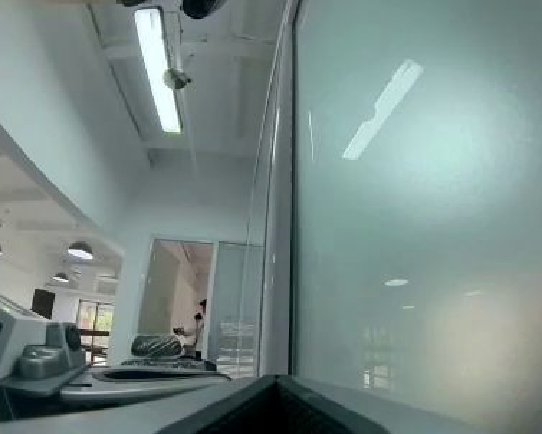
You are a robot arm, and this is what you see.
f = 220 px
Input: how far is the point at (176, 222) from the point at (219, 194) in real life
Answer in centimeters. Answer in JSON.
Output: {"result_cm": 84.0}
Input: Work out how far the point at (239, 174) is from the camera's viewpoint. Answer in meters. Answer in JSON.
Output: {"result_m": 3.889}
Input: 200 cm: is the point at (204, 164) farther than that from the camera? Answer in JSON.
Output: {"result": true}
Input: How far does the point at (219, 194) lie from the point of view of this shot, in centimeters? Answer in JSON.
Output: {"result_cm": 372.5}
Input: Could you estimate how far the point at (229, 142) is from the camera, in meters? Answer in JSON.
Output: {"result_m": 3.562}
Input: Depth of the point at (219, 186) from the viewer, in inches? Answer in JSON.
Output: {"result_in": 149.0}
